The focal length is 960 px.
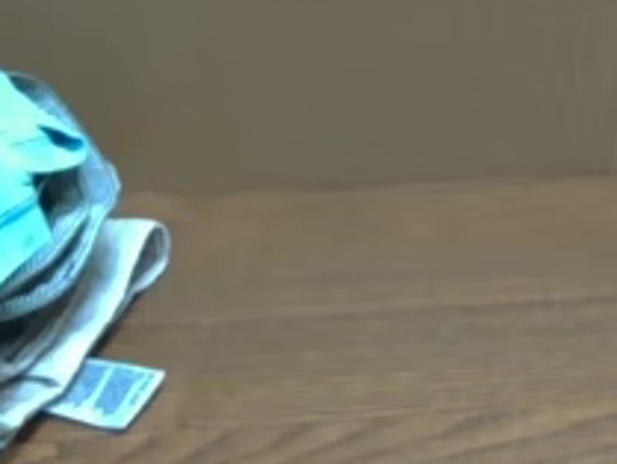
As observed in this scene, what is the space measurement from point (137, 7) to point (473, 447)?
32.9 cm

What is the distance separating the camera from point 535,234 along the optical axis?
55.1cm

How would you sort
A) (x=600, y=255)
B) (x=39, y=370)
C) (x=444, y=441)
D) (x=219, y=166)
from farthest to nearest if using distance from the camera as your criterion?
(x=219, y=166) > (x=600, y=255) > (x=39, y=370) > (x=444, y=441)

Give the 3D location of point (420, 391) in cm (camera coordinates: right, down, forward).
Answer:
(5.0, 7.1, 42.0)

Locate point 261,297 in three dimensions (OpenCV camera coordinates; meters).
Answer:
(-0.023, 0.034, 0.500)

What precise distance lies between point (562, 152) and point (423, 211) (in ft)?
0.366

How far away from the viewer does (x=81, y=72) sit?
23.19 inches

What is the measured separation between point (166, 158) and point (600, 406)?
325 mm

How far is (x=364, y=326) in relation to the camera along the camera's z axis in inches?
18.54

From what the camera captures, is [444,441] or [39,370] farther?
[39,370]

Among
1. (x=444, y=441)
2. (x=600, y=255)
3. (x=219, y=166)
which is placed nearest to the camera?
(x=444, y=441)

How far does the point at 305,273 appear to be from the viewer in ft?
1.710

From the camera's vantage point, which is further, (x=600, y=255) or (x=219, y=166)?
(x=219, y=166)

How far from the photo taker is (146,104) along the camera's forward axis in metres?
0.600

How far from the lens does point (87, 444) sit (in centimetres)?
39.8

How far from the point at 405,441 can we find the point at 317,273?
0.495 ft

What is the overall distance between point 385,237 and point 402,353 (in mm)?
123

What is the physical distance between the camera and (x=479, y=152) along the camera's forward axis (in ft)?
2.042

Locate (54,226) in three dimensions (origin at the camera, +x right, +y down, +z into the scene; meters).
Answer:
(-0.108, -0.002, 0.435)

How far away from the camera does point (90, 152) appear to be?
0.450 metres

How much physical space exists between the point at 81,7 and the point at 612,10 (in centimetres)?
31.3

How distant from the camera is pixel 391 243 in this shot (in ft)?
1.805

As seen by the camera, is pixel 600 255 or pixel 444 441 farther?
pixel 600 255
